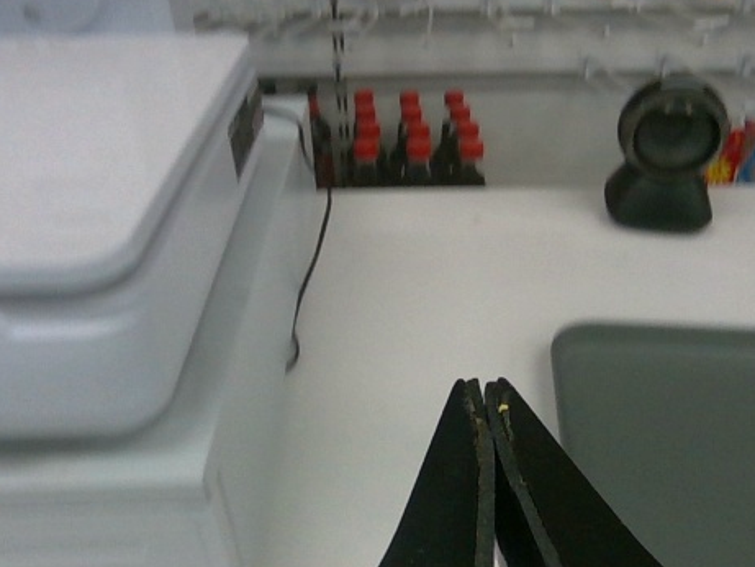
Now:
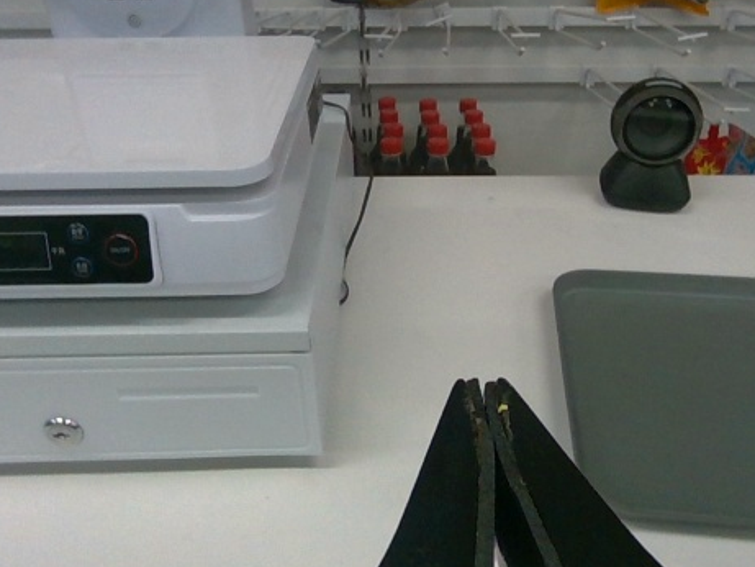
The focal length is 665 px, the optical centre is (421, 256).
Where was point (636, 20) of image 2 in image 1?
[641, 1]
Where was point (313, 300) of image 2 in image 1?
[219, 419]
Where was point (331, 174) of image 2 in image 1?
[271, 212]
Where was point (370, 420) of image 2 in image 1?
[314, 548]
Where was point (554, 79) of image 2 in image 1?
[549, 68]
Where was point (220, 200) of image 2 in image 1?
[58, 307]
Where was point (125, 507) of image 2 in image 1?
out of view
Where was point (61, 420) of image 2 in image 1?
out of view
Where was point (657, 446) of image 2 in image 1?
out of view
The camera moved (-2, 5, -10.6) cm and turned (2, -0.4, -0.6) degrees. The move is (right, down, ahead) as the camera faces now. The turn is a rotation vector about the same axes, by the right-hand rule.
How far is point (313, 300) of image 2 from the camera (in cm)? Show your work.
Match in image 1: (219, 419)
Lens distortion: small
Corrected for the turn = (219, 419) rotated by (-2, 0.4, 0.6) degrees = (220, 441)
Disparity in y = 441 − 300 = 141 px
Pixels from centre = 441 − 256 = 185 px
Depth = (focal length × move down − pixels from centre × move ahead) ÷ disparity = (665 × 5 − 185 × (-10.6)) ÷ 141 = (3325 − (-1961)) ÷ 141 = 5286 ÷ 141 = 37.5 cm
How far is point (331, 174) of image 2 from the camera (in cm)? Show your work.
Match in image 1: (271, 212)
Lens distortion: small
Corrected for the turn = (271, 212) rotated by (-2, 0.4, 0.6) degrees = (276, 234)
Disparity in y = 234 − 174 = 60 px
Pixels from centre = 234 − 256 = -22 px
Depth = (focal length × move down − pixels from centre × move ahead) ÷ disparity = (665 × 5 − (-22) × (-10.6)) ÷ 60 = (3325 − 233.2) ÷ 60 = 3091.8 ÷ 60 = 51.5 cm
